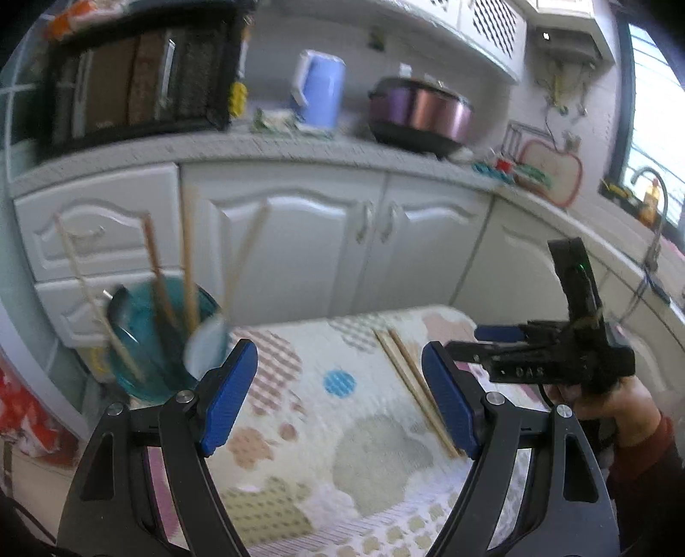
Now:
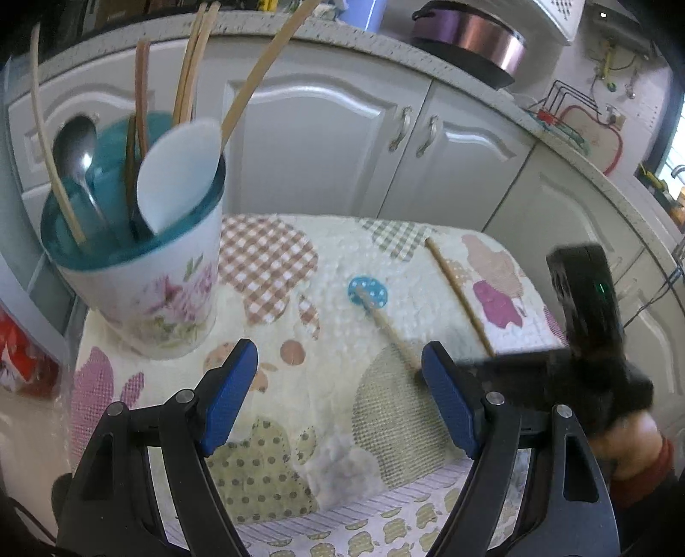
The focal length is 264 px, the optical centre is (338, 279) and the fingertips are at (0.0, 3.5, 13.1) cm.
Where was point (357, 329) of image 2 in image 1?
[333, 411]
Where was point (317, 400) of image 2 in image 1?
[308, 462]
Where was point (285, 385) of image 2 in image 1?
[285, 454]
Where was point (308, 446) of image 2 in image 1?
[304, 491]
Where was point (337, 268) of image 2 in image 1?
[316, 367]
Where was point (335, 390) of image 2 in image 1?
[320, 454]
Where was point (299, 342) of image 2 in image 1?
[292, 425]
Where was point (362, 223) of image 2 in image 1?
[334, 324]
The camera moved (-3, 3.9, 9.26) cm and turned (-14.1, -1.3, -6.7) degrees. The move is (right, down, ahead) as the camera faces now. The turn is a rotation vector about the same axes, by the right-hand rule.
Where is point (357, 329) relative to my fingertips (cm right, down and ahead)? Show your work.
Same point in image 1: (333, 411)
Lens distortion: too large to triangulate
Depth: about 22.6 cm
Right of the camera = (x - centre x) * depth / focal length = (357 - 338) * 22.6 / 264 = 1.6 cm
Down from the camera = (y - centre y) * depth / focal length = (329 - 279) * 22.6 / 264 = 4.3 cm
Offset = (right, down, depth) - fingertips = (1.6, 4.3, 22.6) - (0.0, 3.5, 13.1) = (1.6, 0.8, 9.5) cm
Between the fingers? no
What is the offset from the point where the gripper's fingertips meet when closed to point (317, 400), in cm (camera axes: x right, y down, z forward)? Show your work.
Same point in image 1: (308, 462)
Lens distortion: too large to triangulate
Depth: about 17.5 cm
Right of the camera: about -1.5 cm
Down from the camera: about 8.7 cm
Offset = (right, down, depth) - fingertips = (-1.5, 8.7, 17.5) - (0.0, 3.5, 13.1) = (-1.5, 5.2, 4.4) cm
Between the fingers? no
